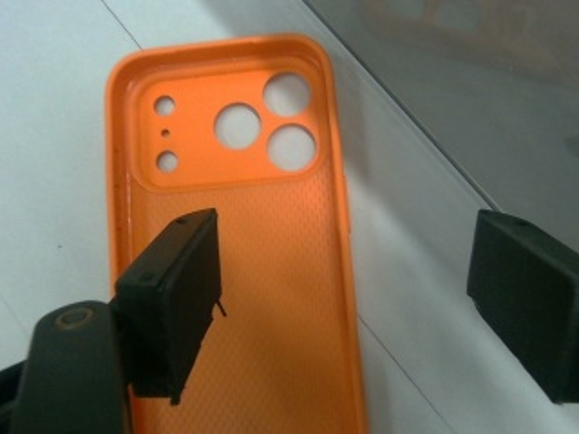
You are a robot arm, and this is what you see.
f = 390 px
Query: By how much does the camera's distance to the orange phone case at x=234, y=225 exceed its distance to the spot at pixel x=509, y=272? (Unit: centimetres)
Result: 5.0
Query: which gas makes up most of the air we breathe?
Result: nitrogen
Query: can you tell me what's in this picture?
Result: an empty orange phone case with camera cutouts lies on a pale surface, with a gripper's two dark jaws reaching in from the sides.
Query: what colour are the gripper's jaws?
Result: black
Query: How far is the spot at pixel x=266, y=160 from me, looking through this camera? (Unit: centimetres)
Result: 13.6
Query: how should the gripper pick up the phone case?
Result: close the jaws gently on its outer side edges so it doesn't bend or slip.
